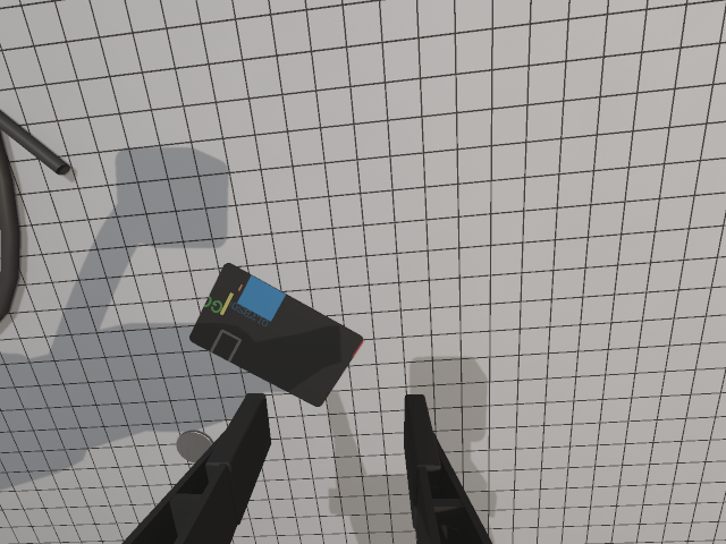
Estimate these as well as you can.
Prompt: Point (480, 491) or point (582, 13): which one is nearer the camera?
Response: point (582, 13)

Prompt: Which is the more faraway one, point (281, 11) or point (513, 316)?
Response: point (513, 316)

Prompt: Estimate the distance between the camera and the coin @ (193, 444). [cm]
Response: ~20.0 centimeters

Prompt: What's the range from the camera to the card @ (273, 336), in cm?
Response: ~17.9 centimeters

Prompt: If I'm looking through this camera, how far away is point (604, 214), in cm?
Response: ~15.6 centimeters

